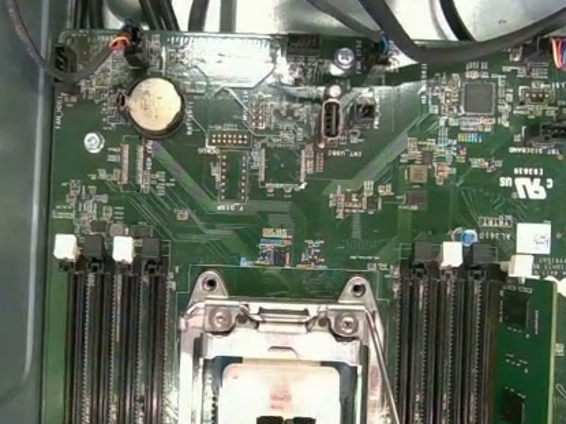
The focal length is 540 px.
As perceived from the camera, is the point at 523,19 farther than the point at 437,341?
Yes

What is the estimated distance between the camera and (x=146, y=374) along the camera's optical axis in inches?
7.81

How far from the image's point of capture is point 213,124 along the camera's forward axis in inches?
8.13

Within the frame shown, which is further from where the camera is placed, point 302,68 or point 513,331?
point 302,68

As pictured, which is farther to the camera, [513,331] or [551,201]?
[551,201]

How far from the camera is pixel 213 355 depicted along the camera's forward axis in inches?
7.69

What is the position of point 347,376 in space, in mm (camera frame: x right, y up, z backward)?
(23, -61, -198)

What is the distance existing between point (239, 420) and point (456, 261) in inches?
3.77

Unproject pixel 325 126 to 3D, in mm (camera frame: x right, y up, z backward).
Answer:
(15, 31, -199)

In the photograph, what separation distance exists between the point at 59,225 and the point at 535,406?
17.9 centimetres

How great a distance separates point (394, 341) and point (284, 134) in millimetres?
88

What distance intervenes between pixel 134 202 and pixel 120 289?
33mm

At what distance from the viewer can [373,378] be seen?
0.20 meters

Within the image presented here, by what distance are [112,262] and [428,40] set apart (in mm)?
146

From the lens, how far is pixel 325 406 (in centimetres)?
19.4

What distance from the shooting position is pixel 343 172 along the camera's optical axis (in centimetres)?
20.8

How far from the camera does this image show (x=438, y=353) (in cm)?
20.2

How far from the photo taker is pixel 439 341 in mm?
203

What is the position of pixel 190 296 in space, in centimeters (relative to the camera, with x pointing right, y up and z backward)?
(-3.5, -3.2, -20.2)

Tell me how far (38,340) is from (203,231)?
0.07m

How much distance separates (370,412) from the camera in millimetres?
200
